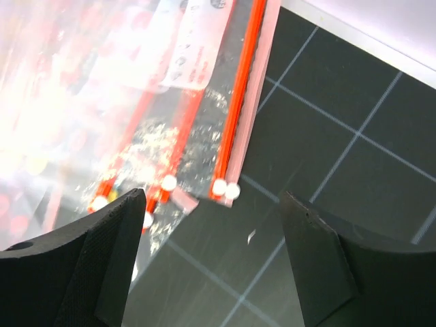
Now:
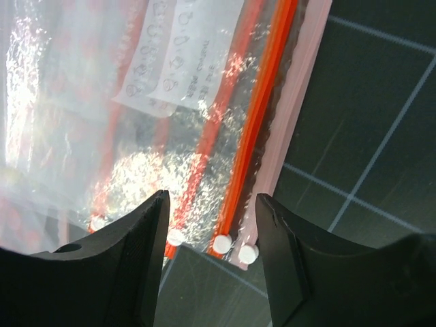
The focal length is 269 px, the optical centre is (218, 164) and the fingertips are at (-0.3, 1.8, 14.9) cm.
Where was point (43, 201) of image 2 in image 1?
[42, 182]
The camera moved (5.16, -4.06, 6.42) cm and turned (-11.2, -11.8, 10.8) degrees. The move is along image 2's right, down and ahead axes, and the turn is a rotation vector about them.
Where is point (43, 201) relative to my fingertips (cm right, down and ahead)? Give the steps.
Same point in image 1: (42, 182)
Lens distortion: small
Without the rotation = (42, 182) rotated by (11.2, 11.8, -10.8) degrees = (114, 155)
Shift in x = 114 - 43 = 71 px
Pixels from centre = 114 - 218 = -104 px
Depth = (focal length * move right - pixels from centre * move ahead) / shift = (269 * 5.16 - (-104) * 6.42) / 71 = (1388.04 - (-667.68)) / 71 = 2055.72 / 71 = 29.0 cm
Right of the camera ~ -19.2 cm
Down from the camera ~ 4.0 cm
Offset = (right, down, depth) - fingertips = (-19.2, 4.0, 29.0) - (-0.3, 1.8, 14.9) = (-18.9, 2.2, 14.1) cm
If I closed now, would that point be between the fingertips? no
